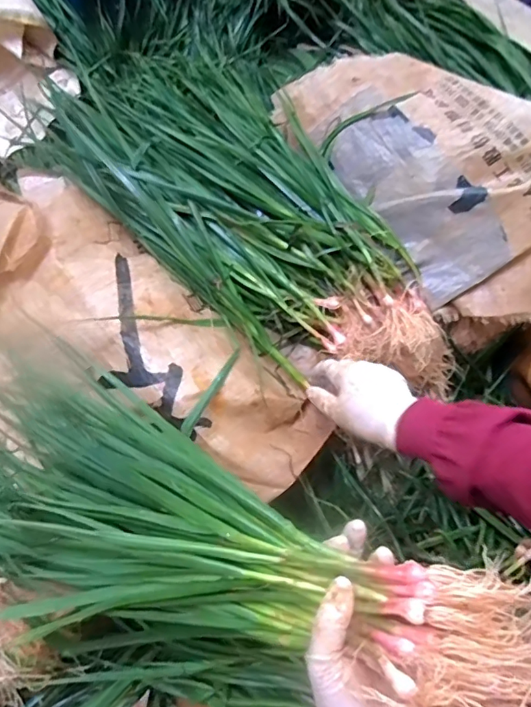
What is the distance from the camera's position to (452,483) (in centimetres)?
42.8

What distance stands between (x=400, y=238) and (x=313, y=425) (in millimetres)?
275

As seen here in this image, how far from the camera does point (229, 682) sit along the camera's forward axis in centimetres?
54.1

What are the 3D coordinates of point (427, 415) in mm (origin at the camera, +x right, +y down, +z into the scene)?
(148, 57, 457)

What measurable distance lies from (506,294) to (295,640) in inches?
19.29

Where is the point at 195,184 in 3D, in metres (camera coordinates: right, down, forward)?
(-0.090, -0.217, 0.640)

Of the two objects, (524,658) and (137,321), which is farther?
(137,321)

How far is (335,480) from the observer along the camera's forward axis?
0.68 meters

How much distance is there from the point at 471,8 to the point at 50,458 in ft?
3.15

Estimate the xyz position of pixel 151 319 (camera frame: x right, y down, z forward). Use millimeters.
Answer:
(-128, -38, 559)

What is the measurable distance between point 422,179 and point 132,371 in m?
0.44

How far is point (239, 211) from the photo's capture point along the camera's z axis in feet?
2.04

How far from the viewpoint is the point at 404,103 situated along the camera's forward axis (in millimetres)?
643

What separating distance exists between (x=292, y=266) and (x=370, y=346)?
5.57 inches

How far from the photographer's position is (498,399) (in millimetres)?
776

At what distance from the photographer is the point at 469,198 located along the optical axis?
2.020 feet

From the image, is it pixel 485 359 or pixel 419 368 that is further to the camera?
pixel 485 359

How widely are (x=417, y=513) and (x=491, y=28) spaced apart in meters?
0.78

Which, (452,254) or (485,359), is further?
(485,359)

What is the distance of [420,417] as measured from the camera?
46.0 centimetres

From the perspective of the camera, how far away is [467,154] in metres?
0.62

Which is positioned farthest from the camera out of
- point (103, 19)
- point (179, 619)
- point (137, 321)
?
point (103, 19)

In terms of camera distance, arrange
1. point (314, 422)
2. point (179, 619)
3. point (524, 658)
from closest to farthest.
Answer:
point (524, 658), point (179, 619), point (314, 422)
